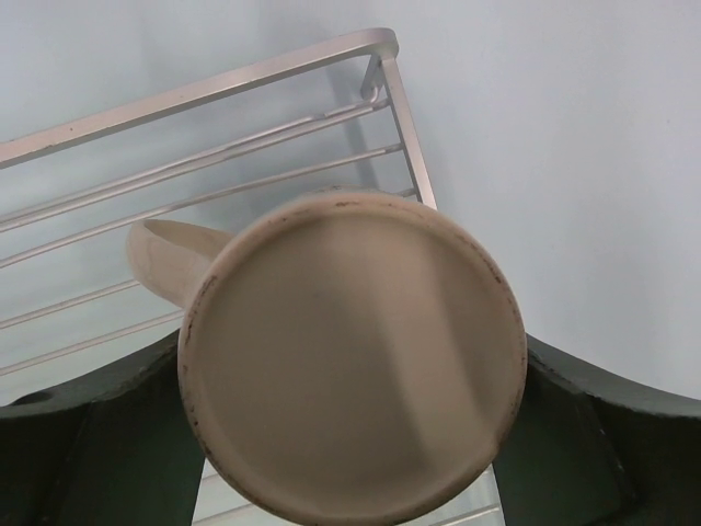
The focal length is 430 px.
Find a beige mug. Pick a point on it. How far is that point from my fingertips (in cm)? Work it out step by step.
Where the fingertips would meet: at (348, 317), depth: about 14.9 cm
Beige mug: at (351, 363), depth: about 9.1 cm
Forward = object depth - fingertip depth = 9.1 - 14.9 = -5.8 cm
Right of the fingertips: about 0.1 cm
Down from the fingertips: about 0.3 cm
Straight-line distance = sqrt(forward^2 + right^2 + down^2) = sqrt((-5.8)^2 + 0.1^2 + 0.3^2) = 5.8 cm
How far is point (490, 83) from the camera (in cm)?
26.2
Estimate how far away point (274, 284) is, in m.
0.087
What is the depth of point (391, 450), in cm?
9.4
